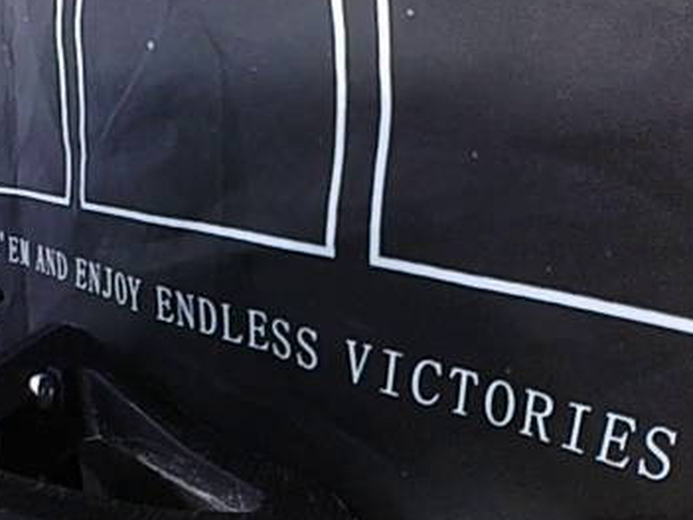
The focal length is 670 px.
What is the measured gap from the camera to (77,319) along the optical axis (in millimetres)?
152

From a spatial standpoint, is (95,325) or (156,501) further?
(95,325)

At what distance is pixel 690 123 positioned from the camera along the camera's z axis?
0.071 meters

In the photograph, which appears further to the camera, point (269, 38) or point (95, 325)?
point (95, 325)

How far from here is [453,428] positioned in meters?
0.096

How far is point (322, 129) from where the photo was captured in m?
0.102

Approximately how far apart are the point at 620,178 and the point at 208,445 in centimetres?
8.3

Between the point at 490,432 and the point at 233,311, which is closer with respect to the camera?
the point at 490,432

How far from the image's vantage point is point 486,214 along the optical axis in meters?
0.089

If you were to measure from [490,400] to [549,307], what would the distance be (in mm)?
16

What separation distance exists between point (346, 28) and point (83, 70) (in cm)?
7.0

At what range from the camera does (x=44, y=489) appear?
92 mm

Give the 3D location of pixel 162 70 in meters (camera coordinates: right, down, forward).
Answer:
(-0.034, -0.036, 0.120)

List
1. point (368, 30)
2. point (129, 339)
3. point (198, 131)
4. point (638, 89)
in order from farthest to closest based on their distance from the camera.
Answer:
1. point (129, 339)
2. point (198, 131)
3. point (368, 30)
4. point (638, 89)

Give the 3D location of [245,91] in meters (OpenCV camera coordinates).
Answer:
(-0.016, -0.028, 0.109)

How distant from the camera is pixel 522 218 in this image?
86mm

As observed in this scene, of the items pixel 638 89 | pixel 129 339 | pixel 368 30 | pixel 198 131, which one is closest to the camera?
pixel 638 89

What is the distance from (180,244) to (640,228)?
8.2cm

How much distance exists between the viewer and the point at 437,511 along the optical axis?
0.100 metres

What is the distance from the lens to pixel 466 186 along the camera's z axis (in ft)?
0.294

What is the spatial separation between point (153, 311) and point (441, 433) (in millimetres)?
66

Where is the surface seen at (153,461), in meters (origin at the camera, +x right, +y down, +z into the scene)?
(-0.036, 0.038, 0.120)

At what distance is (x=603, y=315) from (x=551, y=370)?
0.034ft
